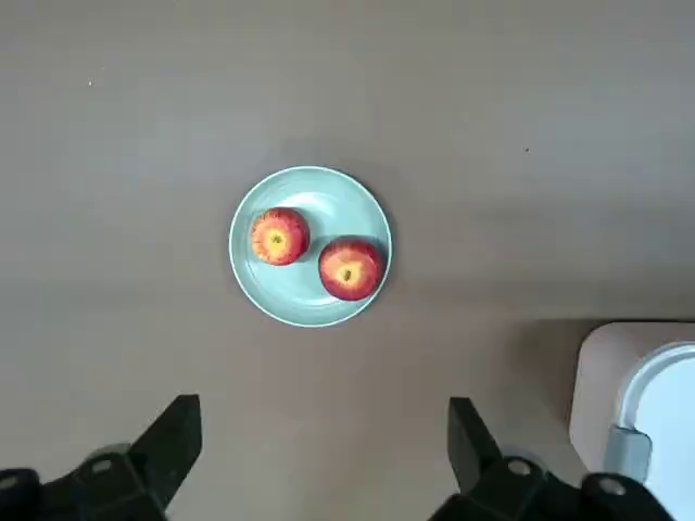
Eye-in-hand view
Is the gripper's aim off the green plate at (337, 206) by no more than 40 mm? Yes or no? no
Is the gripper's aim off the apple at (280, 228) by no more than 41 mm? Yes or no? no
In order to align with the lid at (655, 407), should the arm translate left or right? right
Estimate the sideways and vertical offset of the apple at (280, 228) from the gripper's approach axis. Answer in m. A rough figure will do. left: 0.07 m, up: 0.05 m
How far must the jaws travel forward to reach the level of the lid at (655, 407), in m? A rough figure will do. 0.23 m
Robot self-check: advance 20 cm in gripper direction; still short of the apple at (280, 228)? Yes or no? yes
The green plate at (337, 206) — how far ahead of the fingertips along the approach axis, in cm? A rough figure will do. 38 cm
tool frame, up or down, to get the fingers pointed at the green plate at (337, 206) up
